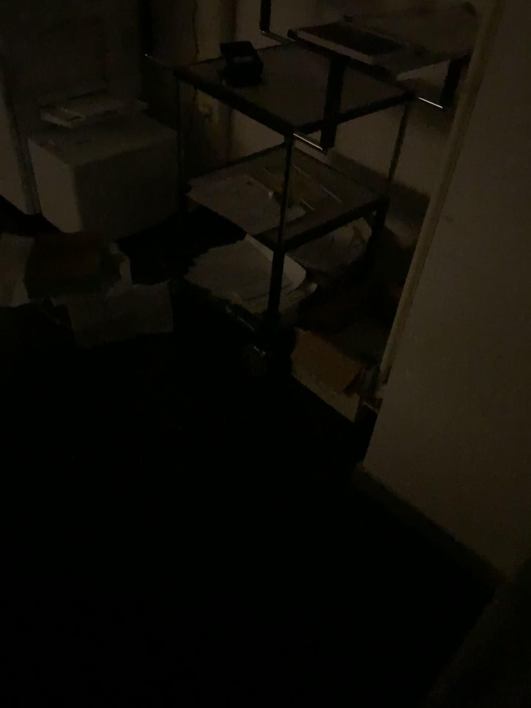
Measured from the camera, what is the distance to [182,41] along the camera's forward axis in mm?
2572

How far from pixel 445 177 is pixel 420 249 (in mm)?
165

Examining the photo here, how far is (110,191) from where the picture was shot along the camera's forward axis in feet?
8.03

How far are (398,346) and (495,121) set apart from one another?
59cm

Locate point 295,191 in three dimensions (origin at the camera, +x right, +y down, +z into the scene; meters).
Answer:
(0.10, -0.51, 1.92)

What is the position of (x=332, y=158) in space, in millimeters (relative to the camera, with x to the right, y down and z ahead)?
(243, -680, 2123)

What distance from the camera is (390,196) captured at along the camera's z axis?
7.12 ft

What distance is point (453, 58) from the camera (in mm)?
1334

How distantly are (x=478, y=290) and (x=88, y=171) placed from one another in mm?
1724

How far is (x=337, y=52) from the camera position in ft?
4.05

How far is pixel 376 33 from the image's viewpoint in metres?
1.38

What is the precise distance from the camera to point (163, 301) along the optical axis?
7.66 feet

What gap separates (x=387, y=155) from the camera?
213 cm

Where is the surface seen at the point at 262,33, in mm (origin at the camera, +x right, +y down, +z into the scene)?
(-6, -1220, 2297)

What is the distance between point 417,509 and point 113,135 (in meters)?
1.91

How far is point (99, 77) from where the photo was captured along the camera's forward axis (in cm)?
256

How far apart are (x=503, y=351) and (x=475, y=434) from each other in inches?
9.8
